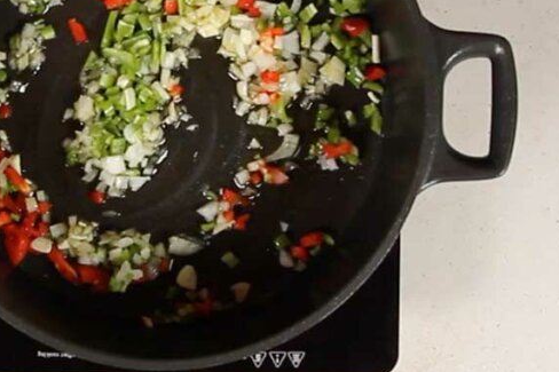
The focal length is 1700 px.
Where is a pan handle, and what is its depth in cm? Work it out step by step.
Location: (498, 112)
Edges: (474, 179), (481, 34)
Span in pixels = √((481 - 474)² + (179 - 34)²) = 145 px
True span ≈ 8.1 cm
Depth = focal length · true span / span in pixels = 1700 · 8.1 / 145 = 95.0 cm
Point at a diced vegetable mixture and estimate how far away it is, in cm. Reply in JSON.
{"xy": [151, 76], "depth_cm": 103.4}
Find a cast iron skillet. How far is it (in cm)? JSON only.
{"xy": [193, 158], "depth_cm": 104.0}
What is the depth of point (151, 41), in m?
1.033
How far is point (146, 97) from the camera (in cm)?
102.8
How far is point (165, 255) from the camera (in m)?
1.042
